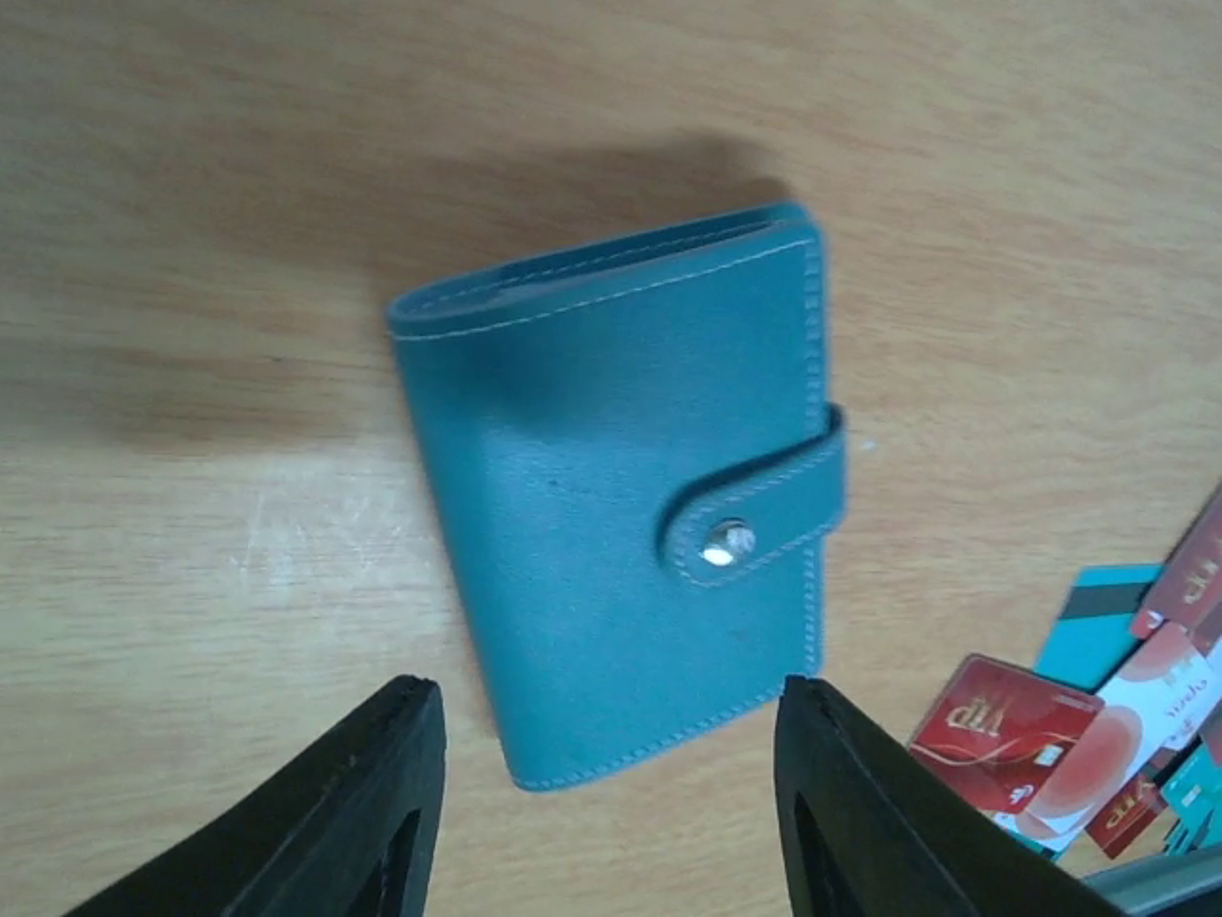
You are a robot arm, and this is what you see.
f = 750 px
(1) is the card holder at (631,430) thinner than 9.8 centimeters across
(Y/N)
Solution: Y
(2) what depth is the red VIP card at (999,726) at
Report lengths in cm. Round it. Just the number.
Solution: 25
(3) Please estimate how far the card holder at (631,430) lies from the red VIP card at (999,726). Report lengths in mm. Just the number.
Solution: 201
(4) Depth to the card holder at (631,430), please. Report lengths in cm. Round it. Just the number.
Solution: 12
